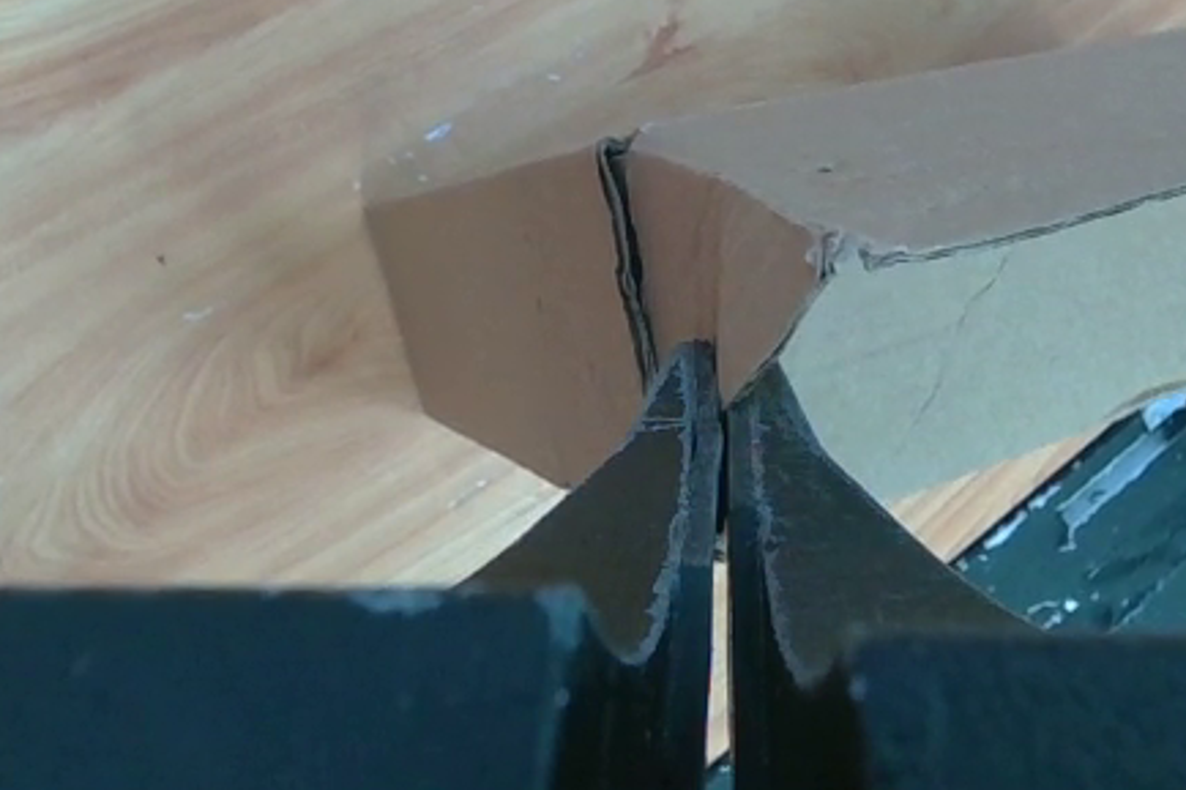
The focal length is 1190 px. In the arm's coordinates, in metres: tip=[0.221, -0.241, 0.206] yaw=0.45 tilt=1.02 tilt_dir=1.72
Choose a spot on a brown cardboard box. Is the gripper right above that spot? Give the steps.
Brown cardboard box: pixel (870, 220)
Going straight down, the gripper lands at: (576, 349)
Error right in the image ~ 0.006 m
Error up in the image ~ 0.017 m
Image right, in the arm's axes = (cos(yaw), sin(yaw)) = (cos(0.45), sin(0.45)) = (0.900, 0.435)
Image up, in the arm's axes = (-sin(yaw), cos(yaw)) = (-0.435, 0.900)
Move = error right * image right + error up * image up = 0.006 * (0.900, 0.435) + 0.017 * (-0.435, 0.900) = (-0.002, 0.018) m
Target = tip + move = (0.221, -0.241) + (-0.002, 0.018) = (0.219, -0.223) m
Distance to move = sqrt((-0.002)**2 + 0.018**2) = 0.018 m
Lined up (within 0.02 m)? 0.018 < 0.02, so yes
